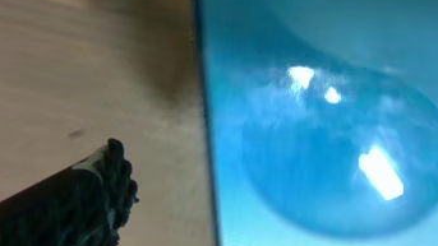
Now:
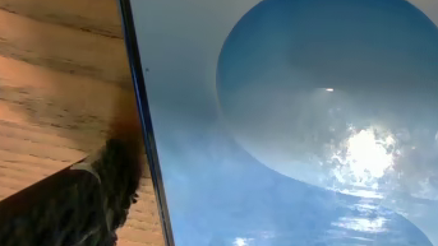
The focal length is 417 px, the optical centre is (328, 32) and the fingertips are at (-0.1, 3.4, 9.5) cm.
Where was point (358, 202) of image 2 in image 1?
[380, 78]
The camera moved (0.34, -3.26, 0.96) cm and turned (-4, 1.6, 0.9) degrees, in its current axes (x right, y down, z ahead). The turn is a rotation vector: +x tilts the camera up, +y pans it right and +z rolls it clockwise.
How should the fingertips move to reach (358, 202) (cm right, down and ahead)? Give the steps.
In image 1: (380, 78)
Lens distortion: small
With the camera's turn undone = (380, 78) rotated by (4, -1.6, -0.9) degrees = (368, 48)
Shift in y = 48 - 202 = -154 px
Pixels from centre = 48 - 32 = 16 px
Depth = (focal length * move down - pixels from centre * move ahead) / shift = (417 * (-3.26) - 16 * 0.96) / (-154) = (-1359.42 - 15.36) / (-154) = -1374.78 / (-154) = 8.9 cm
Right of the camera = (x - centre x) * depth / focal length = (358 - 328) * 8.9 / 417 = 0.6 cm
Down from the camera = (y - centre y) * depth / focal length = (202 - 32) * 8.9 / 417 = 3.6 cm
From the fingertips = (right, down, depth) - fingertips = (0.6, 3.6, 8.9) - (-0.1, 3.4, 9.5) = (0.7, 0.2, -0.6) cm
Between the fingers? yes
